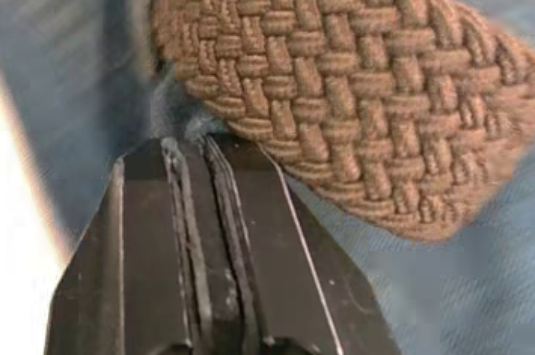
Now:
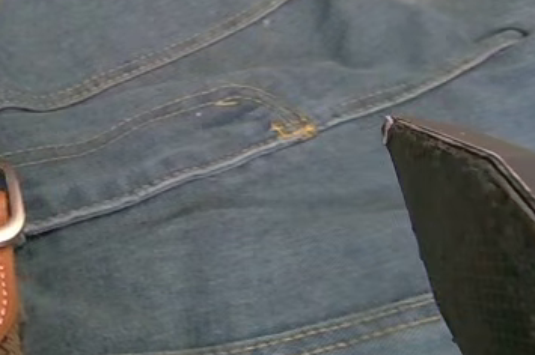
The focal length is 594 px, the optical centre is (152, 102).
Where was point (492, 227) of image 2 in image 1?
on the gripper
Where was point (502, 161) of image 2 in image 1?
on the gripper
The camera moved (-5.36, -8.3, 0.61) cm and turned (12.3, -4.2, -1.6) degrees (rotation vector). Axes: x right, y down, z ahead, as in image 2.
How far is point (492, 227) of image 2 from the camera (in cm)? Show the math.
Match in image 1: it moves with the camera, so can't triangulate
Depth: about 7.2 cm
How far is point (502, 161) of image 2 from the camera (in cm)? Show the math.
Match in image 1: it moves with the camera, so can't triangulate
Depth: about 7.5 cm
